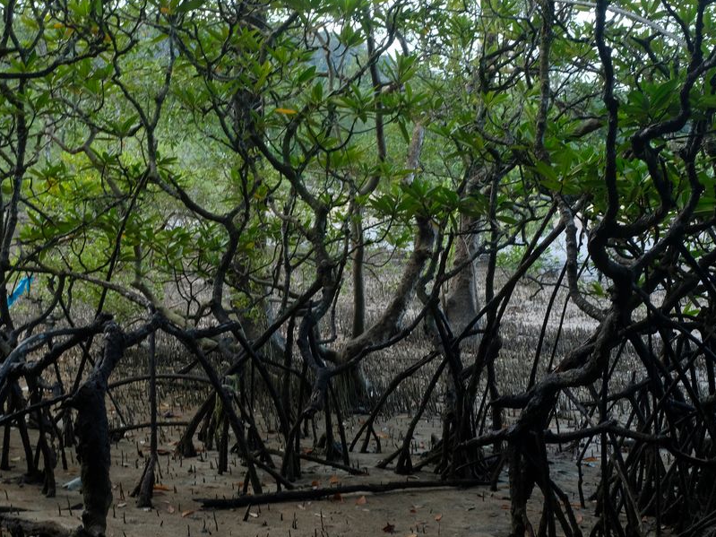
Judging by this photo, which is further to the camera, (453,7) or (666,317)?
(453,7)

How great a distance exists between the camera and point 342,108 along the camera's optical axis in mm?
5230

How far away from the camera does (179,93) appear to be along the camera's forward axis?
5.02 metres

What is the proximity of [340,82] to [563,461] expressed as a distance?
2.85 meters

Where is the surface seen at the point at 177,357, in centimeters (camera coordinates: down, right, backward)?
(80, -163, -901)

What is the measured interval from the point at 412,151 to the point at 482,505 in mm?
4337

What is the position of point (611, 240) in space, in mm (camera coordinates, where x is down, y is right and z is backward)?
(-104, 959, -3757)

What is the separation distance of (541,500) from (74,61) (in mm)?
2981

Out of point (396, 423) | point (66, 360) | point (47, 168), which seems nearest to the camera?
point (47, 168)

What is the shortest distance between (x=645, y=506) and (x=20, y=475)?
299 centimetres

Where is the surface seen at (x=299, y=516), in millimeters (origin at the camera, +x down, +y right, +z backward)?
(1105, -259, -4394)

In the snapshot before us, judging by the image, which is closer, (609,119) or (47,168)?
(609,119)

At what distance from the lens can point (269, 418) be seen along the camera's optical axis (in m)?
6.74

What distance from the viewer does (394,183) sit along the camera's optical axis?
17.0 feet

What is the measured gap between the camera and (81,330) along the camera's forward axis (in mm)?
3715

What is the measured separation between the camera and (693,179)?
269cm

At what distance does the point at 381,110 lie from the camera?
4.84 metres

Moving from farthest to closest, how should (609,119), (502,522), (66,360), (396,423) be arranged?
(66,360) → (396,423) → (502,522) → (609,119)

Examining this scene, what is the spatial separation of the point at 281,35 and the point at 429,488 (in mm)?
2748

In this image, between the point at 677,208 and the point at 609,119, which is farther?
the point at 677,208

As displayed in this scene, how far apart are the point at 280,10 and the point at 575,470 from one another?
3247mm

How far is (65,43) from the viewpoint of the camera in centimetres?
487

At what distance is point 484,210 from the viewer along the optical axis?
410 centimetres
